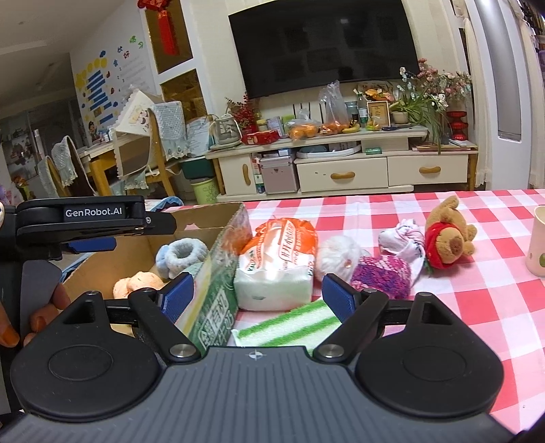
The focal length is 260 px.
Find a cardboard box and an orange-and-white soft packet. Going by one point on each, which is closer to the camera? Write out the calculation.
Cardboard box: pixel (216, 219), depth ≈ 38.7 cm
Orange-and-white soft packet: pixel (273, 277), depth ≈ 26.9 cm
Compare the depths: 26.9 < 38.7
Answer: orange-and-white soft packet
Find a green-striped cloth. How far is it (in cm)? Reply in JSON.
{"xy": [267, 333], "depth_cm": 22.7}
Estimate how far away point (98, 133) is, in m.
2.44
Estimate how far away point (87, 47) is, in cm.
195.2
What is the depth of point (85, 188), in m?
1.60
